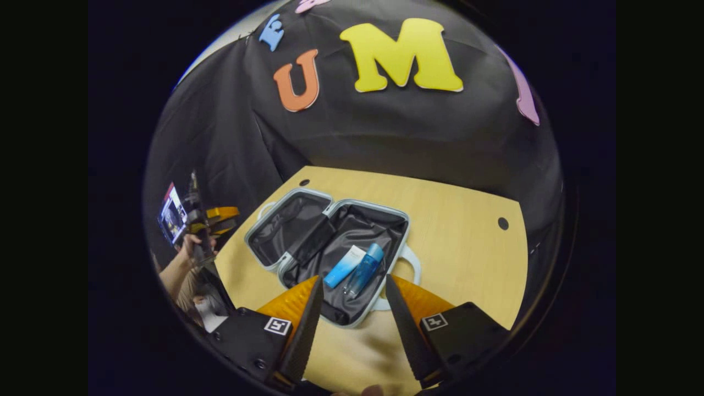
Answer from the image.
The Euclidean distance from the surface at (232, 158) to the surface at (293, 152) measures 320 millimetres.
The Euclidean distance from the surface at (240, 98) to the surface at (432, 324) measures 882 millimetres.
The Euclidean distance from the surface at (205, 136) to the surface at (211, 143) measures 61 millimetres.
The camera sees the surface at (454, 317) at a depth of 68 millimetres.
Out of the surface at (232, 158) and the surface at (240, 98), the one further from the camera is the surface at (232, 158).
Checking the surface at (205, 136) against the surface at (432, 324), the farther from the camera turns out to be the surface at (205, 136).
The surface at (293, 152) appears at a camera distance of 724 millimetres.
